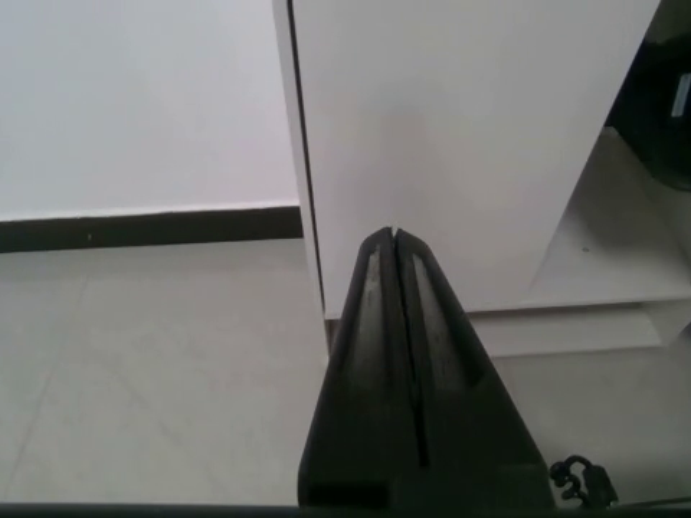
depth of the point at (x=172, y=363)
Give it in centimeters. Just the number.

58.2

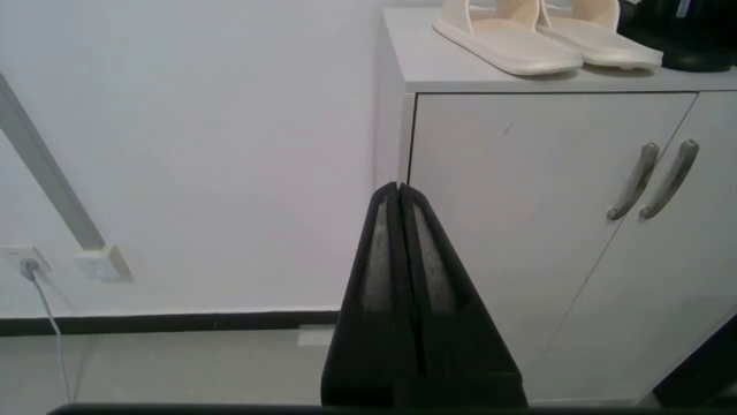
depth of the point at (x=415, y=50)
Give it in centimeters. Just the number.

30.0

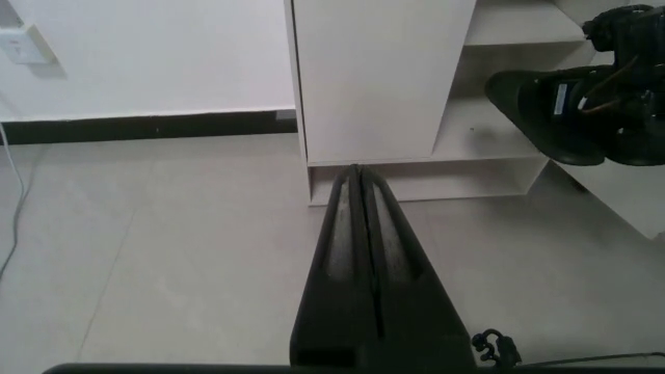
depth of the point at (x=278, y=100)
Give it in centimeters. Just the number.

72.7

